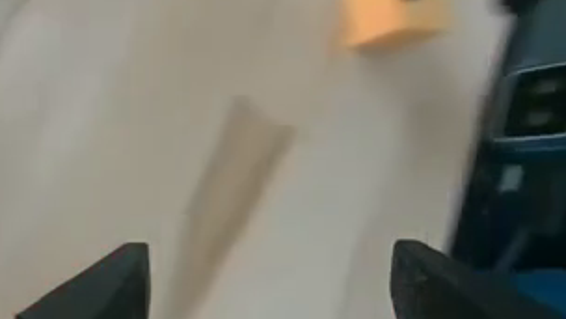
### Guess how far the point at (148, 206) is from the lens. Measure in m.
0.21

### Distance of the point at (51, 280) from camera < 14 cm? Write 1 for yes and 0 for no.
0

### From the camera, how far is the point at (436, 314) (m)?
0.09

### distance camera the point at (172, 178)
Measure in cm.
22

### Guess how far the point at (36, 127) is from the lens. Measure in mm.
193

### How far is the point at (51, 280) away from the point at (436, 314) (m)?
0.14

